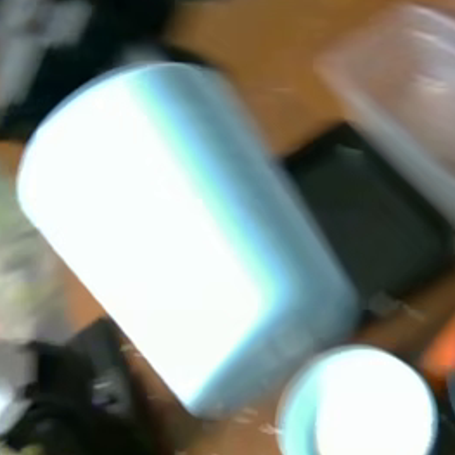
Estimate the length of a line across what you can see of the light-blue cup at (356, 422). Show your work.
Real size ≈ 12.9 cm
Edges: (282, 398), (433, 448)
Size in pixels = sqrt((433 - 282)^2 + (448 - 398)^2) = 159 px
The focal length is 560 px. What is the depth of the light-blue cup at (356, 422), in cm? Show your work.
Distance from the camera = focal length * real size / size in pixels = 560 * 12.9 / 159 = 45.4 cm
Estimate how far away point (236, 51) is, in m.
0.934
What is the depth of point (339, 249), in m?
0.611
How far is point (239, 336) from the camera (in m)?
0.144
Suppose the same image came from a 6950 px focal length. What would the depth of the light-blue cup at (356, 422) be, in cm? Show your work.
Distance from the camera = focal length * real size / size in pixels = 6950 * 12.9 / 159 = 563.9 cm
